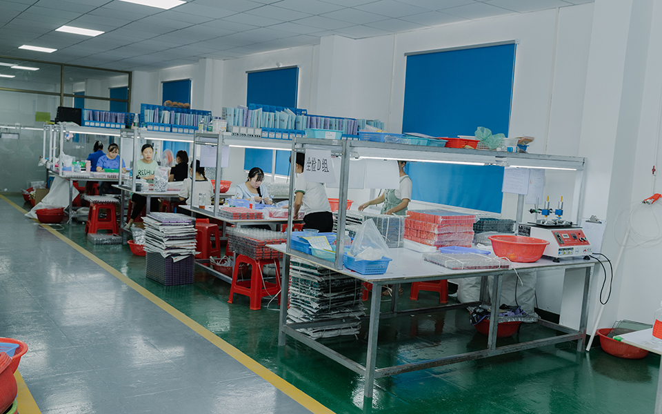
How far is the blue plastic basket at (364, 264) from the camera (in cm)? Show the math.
Opposite edges: (343, 262), (387, 267)
True size ~ 29.2 cm
Apparent size = sqrt((387 - 343)**2 + (267 - 262)**2) = 44 px
Focal length ~ 530 px
Distance = focal length * true size / apparent size = 530 * 29.2 / 44 = 351.7 cm
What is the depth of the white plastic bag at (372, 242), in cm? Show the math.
Opposite edges: (348, 254), (390, 254)
True size ~ 29.0 cm
Apparent size = 390 - 348 = 42 px
Distance = focal length * true size / apparent size = 530 * 29.0 / 42 = 366.0 cm
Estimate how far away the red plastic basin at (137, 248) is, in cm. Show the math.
Opposite edges: (127, 243), (145, 251)
True size ~ 27.2 cm
Apparent size = sqrt((145 - 127)**2 + (251 - 243)**2) = 20 px
Distance = focal length * true size / apparent size = 530 * 27.2 / 20 = 720.8 cm
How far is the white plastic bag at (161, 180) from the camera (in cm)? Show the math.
Opposite edges: (161, 166), (160, 191)
True size ~ 36.6 cm
Apparent size = sqrt((161 - 160)**2 + (191 - 166)**2) = 25 px
Distance = focal length * true size / apparent size = 530 * 36.6 / 25 = 775.9 cm
